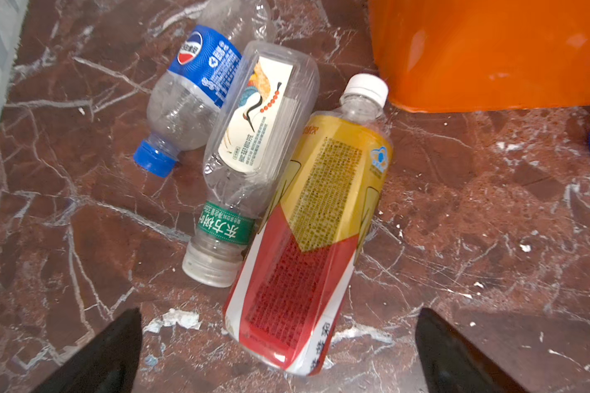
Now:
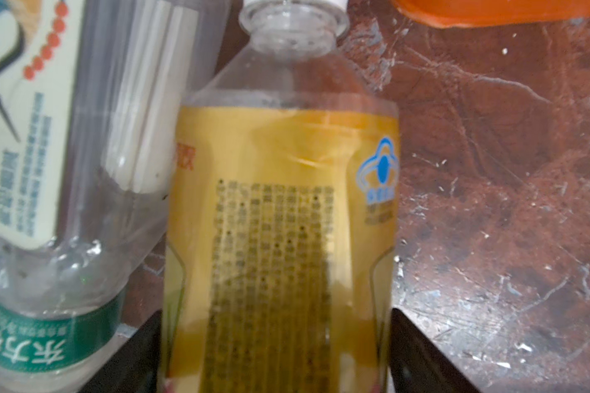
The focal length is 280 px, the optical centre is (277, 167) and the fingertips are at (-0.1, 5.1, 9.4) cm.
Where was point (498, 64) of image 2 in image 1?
[443, 129]
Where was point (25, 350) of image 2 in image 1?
[223, 227]
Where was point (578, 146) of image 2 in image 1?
[489, 169]
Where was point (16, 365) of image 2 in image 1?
[217, 234]
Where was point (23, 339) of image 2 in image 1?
[224, 221]
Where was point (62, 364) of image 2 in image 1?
[233, 240]
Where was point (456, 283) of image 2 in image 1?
[433, 242]
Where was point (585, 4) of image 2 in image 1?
[481, 104]
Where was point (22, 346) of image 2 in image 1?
[222, 224]
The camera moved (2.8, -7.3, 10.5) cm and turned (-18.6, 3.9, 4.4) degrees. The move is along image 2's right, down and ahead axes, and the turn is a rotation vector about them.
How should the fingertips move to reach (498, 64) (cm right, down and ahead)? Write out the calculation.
Match in image 1: (443, 129)
Lens distortion: small
With the camera's turn undone = (443, 129) rotated by (18.6, -3.9, -4.4) degrees = (427, 19)
Disparity in x = 427 − 498 = -71 px
Pixels from centre = 427 − 277 = 150 px
Depth = (focal length × move right − pixels from centre × move ahead) / disparity = (280 × 2.8 − 150 × 10.5) / (-71) = (784 − 1575) / (-71) = -791 / (-71) = 11.1 cm
Right of the camera ≈ 8.8 cm
Down from the camera ≈ -3.9 cm
From the fingertips = (right, down, depth) − fingertips = (8.8, -3.9, 11.1) − (-0.1, 5.1, 9.4) = (8.9, -9.0, 1.7) cm
If I closed now, would that point be between the fingertips? no
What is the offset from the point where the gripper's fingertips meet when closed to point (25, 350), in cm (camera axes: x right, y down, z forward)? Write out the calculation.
Match in image 1: (223, 227)
Lens distortion: small
With the camera's turn undone = (223, 227) rotated by (18.6, -3.9, -4.4) degrees = (205, 140)
Disparity in y = 140 − 350 = -210 px
Pixels from centre = 140 − 167 = -27 px
Depth = (focal length × move down − pixels from centre × move ahead) / disparity = (280 × (-7.3) − (-27) × 10.5) / (-210) = (-2044 − (-283.5)) / (-210) = -1760.5 / (-210) = 8.4 cm
Right of the camera ≈ -7.6 cm
Down from the camera ≈ 5.1 cm
From the fingertips = (right, down, depth) − fingertips = (-7.6, 5.1, 8.4) − (-0.1, 5.1, 9.4) = (-7.5, 0.0, -1.0) cm
If I closed now, would that point be between the fingertips? no
